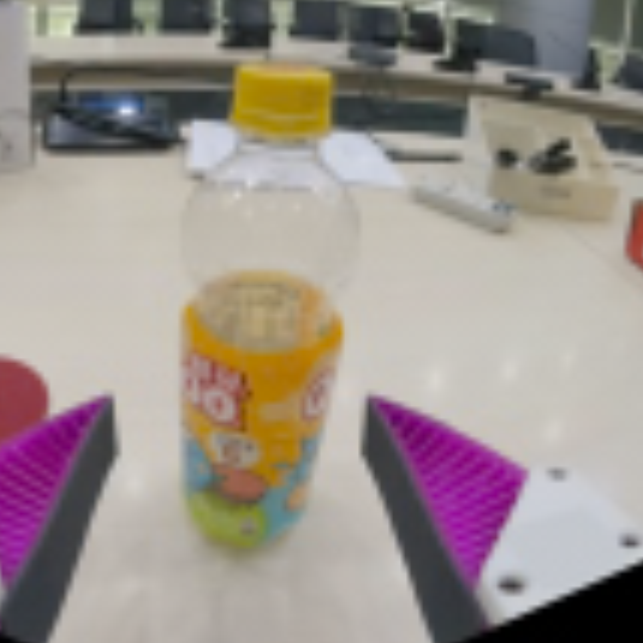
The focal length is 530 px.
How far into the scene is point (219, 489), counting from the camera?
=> 21.2 cm.
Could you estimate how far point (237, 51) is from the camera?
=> 183.1 cm.
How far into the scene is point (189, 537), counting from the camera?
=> 23.9 cm.
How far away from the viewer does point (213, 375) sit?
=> 18.1 cm.
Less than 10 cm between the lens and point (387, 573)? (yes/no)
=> No.
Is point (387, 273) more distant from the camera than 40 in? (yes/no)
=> No.
